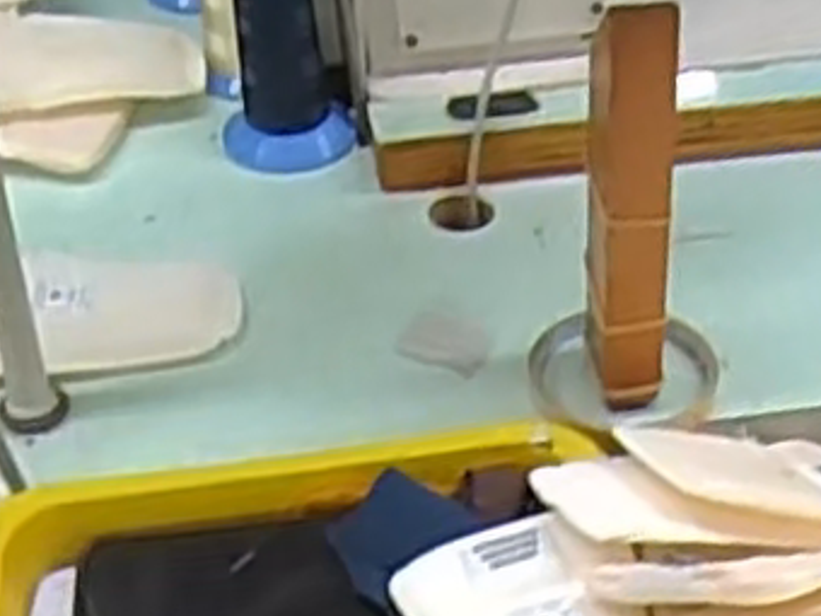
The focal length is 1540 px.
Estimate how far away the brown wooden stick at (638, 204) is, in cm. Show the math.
Opposite edges: (635, 4), (622, 410)
Physical size ~ 16.6 cm
Size in pixels = sqrt((635 - 622)**2 + (410 - 4)**2) = 406 px
Depth = focal length * physical size / size in pixels = 1540 * 16.6 / 406 = 63.0 cm
